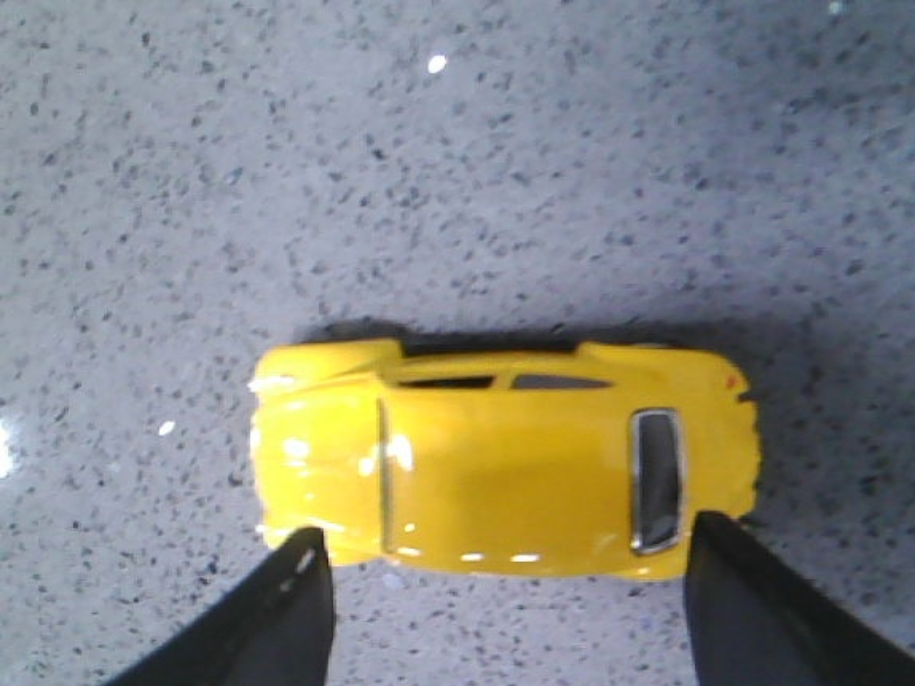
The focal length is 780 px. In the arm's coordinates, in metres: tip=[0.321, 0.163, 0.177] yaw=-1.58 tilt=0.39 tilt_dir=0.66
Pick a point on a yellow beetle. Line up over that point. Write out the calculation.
Yellow beetle: pixel (530, 463)
Going straight down, the gripper lands at: (555, 540)
Error right in the image ≈ -0.004 m
Error up in the image ≈ 0.013 m
Image right, in the arm's axes = (cos(yaw), sin(yaw)) = (cos(-1.58), sin(-1.58)) = (-0.009, -1.000)
Image up, in the arm's axes = (-sin(yaw), cos(yaw)) = (1.000, -0.009)
Move = error right × image right + error up × image up = -0.004 × (-0.009, -1.000) + 0.013 × (1.000, -0.009) = (0.013, 0.004) m
Goal = tip + move = (0.321, 0.163) + (0.013, 0.004) = (0.334, 0.167) m
Distance to move = √(0.013² + 0.004²) = 0.014 m
Lined up already (within 0.02 m)? 0.014 < 0.02, so yes
